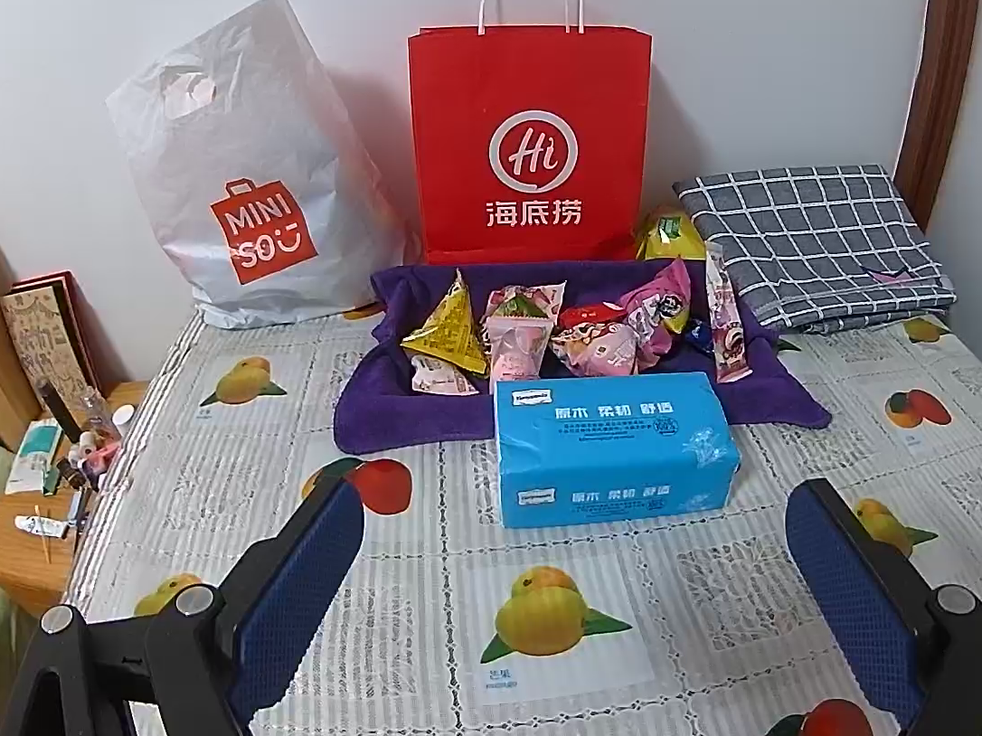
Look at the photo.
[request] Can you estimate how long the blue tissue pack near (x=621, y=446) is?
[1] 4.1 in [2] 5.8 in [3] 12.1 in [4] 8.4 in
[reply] [2]
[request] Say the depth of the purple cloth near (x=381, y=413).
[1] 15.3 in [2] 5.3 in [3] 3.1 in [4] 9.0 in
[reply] [1]
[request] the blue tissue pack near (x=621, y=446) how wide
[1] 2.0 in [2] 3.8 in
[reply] [2]
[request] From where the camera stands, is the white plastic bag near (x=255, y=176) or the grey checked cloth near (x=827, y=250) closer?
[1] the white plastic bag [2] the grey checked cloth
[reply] [1]
